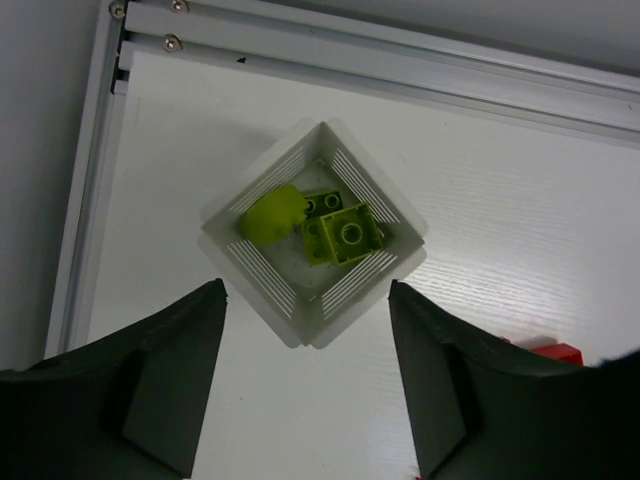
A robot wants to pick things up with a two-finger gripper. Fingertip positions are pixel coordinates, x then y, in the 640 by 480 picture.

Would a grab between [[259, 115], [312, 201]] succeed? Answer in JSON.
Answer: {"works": true}

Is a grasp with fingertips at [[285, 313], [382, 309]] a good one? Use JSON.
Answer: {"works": false, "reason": "finger_hits_object"}

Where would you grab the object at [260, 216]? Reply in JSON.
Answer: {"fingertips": [[324, 188], [384, 142]]}

